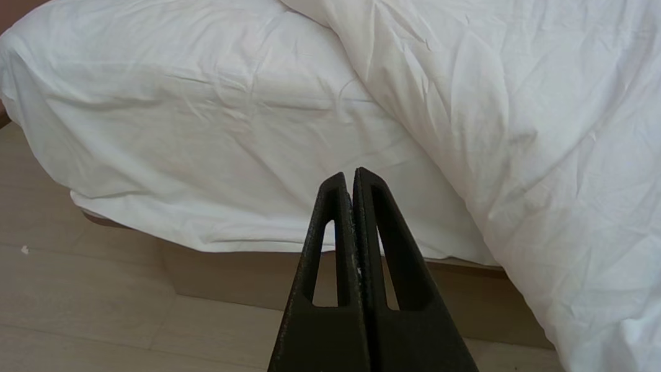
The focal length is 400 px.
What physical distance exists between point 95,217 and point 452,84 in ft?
1.77

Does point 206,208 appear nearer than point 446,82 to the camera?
No

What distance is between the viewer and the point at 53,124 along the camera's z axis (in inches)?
21.55

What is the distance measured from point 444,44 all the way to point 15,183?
1233 mm

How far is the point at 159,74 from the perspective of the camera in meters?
0.49

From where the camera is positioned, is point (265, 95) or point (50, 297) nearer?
point (265, 95)

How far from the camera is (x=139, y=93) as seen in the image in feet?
1.66

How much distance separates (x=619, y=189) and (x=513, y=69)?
0.453ft

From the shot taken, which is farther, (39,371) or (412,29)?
(39,371)

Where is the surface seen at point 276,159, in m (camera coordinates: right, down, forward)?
(-0.071, -0.035, 0.528)

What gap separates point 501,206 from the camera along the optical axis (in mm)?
389

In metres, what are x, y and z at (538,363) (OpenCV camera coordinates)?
(0.401, 0.343, 0.781)

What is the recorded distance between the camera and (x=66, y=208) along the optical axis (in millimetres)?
1041

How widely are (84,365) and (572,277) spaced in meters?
0.81

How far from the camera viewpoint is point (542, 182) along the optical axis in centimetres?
35.5

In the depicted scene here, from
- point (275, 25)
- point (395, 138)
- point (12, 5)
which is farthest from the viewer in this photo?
point (12, 5)

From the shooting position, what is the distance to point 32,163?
1.18 metres

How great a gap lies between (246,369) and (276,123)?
1.606 ft

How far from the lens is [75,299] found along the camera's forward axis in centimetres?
83.4

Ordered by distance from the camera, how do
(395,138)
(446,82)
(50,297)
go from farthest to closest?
(50,297)
(395,138)
(446,82)

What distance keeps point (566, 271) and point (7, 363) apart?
0.93m

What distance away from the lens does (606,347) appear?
0.32m

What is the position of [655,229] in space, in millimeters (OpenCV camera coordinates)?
(252, 34, 321)
